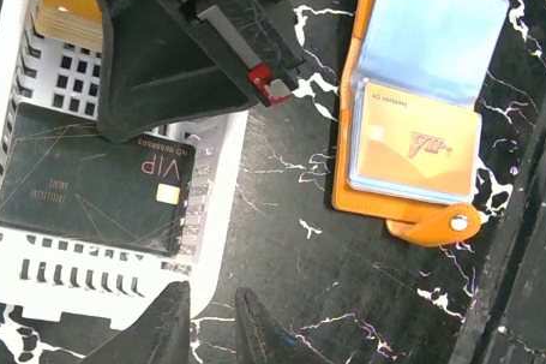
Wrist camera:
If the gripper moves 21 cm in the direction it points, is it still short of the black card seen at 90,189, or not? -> no
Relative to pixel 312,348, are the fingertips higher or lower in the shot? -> higher
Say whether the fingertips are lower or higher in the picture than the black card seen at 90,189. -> lower
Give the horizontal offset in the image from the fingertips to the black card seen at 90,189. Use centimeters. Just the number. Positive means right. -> -5.7
